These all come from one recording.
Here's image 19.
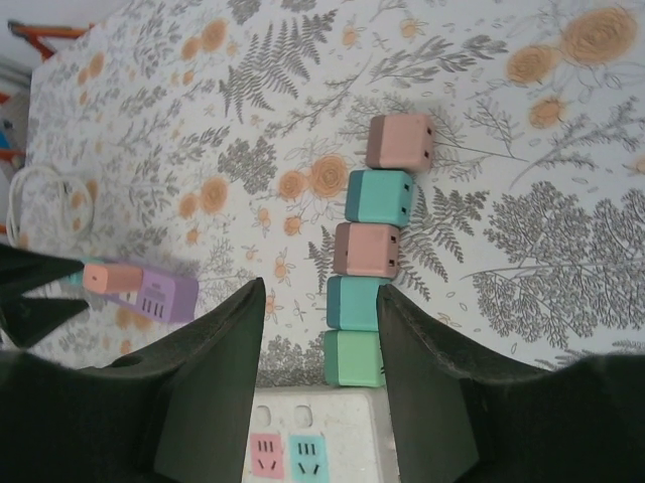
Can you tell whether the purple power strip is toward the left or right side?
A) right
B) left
B) left
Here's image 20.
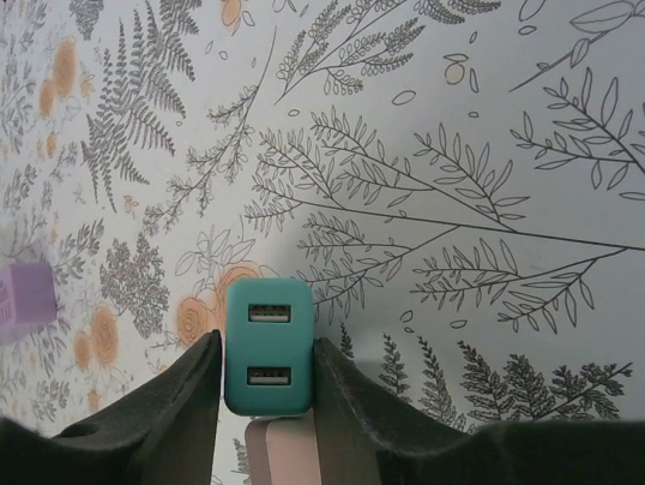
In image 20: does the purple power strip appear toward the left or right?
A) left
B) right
A) left
